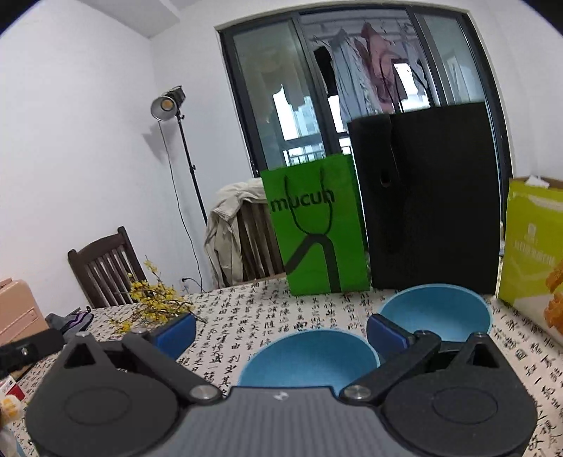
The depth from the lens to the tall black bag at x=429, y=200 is 0.39 metres.
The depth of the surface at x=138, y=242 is 1.38 metres.
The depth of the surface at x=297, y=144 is 2.01 metres.
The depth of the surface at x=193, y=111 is 1.68 metres.
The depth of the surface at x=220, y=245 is 1.32 metres.
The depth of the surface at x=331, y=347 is 0.32 metres.
